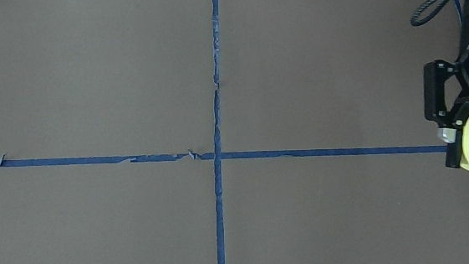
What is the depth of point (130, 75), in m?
0.881
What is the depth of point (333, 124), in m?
0.860
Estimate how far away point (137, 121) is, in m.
0.850
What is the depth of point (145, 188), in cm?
81.1
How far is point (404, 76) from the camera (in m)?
0.901
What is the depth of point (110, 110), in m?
0.852
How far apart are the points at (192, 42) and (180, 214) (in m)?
0.271
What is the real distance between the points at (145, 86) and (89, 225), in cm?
21.7
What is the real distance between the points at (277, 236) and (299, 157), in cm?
11.8
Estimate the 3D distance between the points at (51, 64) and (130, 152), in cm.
19.1
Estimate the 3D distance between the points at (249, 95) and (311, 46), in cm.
13.1
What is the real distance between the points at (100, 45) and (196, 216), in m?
0.306
